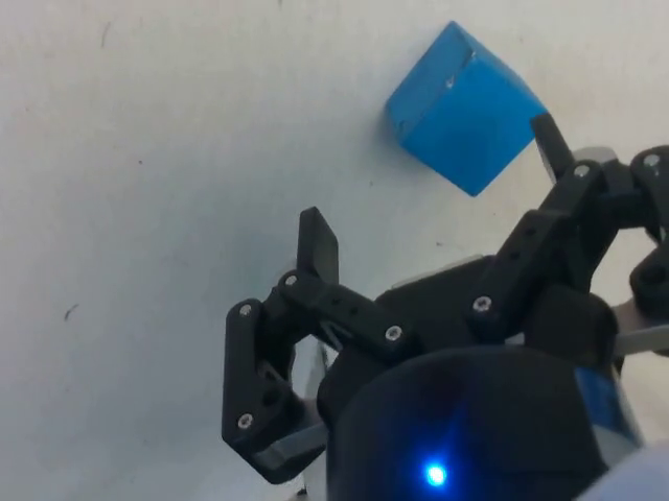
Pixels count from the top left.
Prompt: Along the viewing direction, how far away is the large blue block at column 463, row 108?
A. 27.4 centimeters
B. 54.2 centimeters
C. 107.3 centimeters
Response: A. 27.4 centimeters

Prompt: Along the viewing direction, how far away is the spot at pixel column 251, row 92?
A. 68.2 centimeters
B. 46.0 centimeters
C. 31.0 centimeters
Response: C. 31.0 centimeters

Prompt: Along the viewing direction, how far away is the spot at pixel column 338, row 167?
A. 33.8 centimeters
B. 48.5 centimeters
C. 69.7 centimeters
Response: A. 33.8 centimeters

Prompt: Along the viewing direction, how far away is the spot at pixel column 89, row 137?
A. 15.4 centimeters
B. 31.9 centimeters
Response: B. 31.9 centimeters

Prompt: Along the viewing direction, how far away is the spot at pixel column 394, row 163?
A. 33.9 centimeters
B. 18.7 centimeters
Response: A. 33.9 centimeters

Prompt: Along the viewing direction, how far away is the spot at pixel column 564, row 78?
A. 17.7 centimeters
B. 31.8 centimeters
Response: B. 31.8 centimeters

